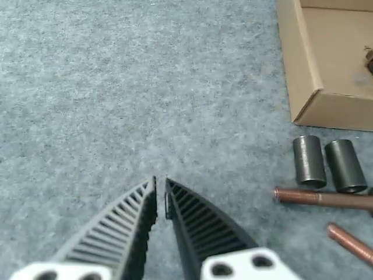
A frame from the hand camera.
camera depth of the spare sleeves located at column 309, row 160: 6.8 inches
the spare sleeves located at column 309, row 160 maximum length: 1.3 inches
